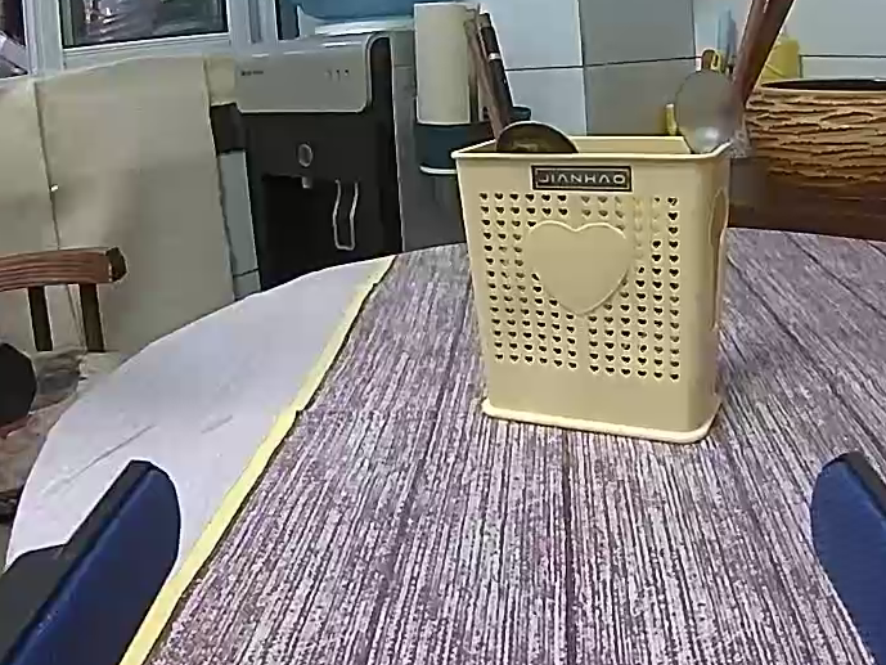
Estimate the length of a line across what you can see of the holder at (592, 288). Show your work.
True size ≈ 13.5 cm
Opposite edges: (471, 280), (721, 291)
Size in the image = √((721 − 471)² + (291 − 280)²) = 250 px
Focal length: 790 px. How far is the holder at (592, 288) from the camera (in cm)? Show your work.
Distance = focal length × true size / size in the image = 790 × 13.5 / 250 = 42.7 cm
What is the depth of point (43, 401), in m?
0.736
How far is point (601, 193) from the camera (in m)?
0.388
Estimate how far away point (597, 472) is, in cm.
38.3
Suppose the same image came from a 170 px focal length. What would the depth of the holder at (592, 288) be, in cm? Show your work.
Distance = focal length × true size / size in the image = 170 × 13.5 / 250 = 9.2 cm
